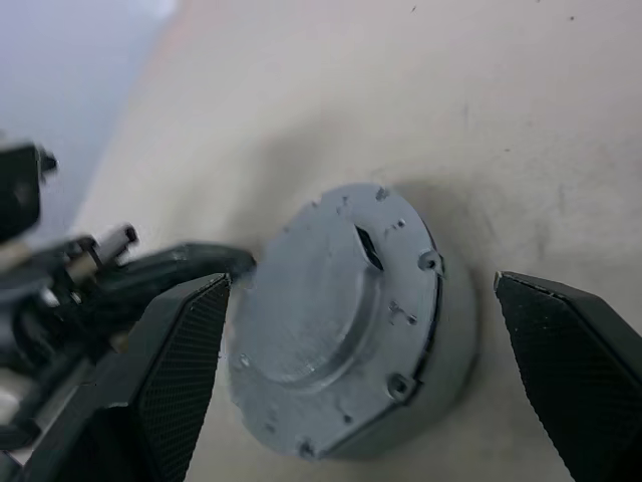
Check if the spot at column 224, row 298 is closer to camera than the spot at column 283, row 231. Reply YES or NO.
YES
From where this photo was taken, how far away is the spot at column 603, row 349? Measure in millimeters. A rough figure will do.
That's 64 millimetres.
Please tell me the depth of the spot at column 38, row 254 as seen from the camera. Measure in millimeters. A rough figure will do.
It's about 171 millimetres away.
How far away from the viewer does the spot at column 294, row 318 sit? Measure in millimeters. A rough figure will do.
About 129 millimetres from the camera.
